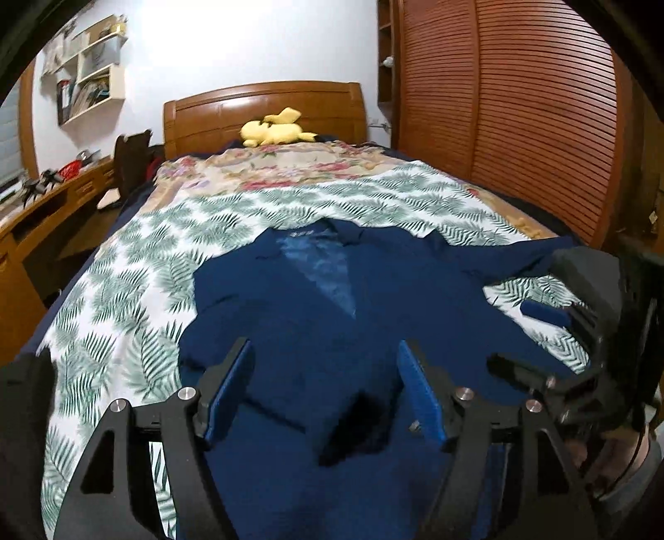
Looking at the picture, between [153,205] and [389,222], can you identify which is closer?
[389,222]

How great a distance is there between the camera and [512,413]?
6.3 centimetres

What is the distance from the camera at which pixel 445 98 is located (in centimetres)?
90.7

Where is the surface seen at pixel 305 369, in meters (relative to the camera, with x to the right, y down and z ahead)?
(-0.023, 0.092, 0.260)

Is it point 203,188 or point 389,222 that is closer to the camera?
point 389,222

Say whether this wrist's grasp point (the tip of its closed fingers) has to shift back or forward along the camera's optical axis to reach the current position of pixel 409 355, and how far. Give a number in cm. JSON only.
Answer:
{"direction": "back", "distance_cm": 3.1}

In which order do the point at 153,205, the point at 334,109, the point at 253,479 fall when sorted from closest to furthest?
the point at 253,479
the point at 153,205
the point at 334,109

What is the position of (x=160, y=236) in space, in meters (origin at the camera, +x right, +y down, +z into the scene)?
(-0.423, -0.115, 0.551)

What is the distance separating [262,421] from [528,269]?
53.7 centimetres

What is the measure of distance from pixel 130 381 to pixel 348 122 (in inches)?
72.54

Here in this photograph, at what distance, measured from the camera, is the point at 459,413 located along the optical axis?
0.07 meters

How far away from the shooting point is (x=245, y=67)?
3.899ft

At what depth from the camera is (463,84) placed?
77.1cm

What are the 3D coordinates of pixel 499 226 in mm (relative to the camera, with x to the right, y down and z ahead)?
(447, -144, 549)

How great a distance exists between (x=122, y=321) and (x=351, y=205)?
1.942 feet

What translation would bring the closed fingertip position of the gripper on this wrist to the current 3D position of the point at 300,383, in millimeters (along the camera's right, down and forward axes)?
(-26, 68, 115)

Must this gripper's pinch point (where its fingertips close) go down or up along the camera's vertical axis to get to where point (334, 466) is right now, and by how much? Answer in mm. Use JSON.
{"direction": "down", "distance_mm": 125}

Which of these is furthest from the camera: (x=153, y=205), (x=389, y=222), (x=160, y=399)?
(x=153, y=205)

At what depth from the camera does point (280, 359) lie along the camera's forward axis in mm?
265

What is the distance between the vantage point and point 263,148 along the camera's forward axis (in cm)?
125.3

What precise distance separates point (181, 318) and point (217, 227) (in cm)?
30.6

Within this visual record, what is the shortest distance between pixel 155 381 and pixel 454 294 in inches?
17.30

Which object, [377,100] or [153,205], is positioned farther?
[377,100]

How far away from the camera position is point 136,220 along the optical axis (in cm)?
67.5

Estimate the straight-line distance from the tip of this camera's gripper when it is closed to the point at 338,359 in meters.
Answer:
0.15

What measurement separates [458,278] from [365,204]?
36.1 centimetres

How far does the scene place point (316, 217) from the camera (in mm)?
606
